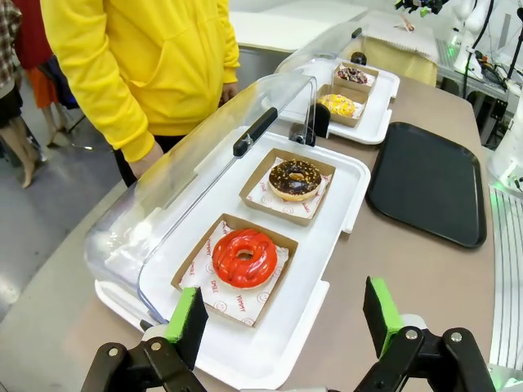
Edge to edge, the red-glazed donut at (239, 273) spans 0.09 meters.
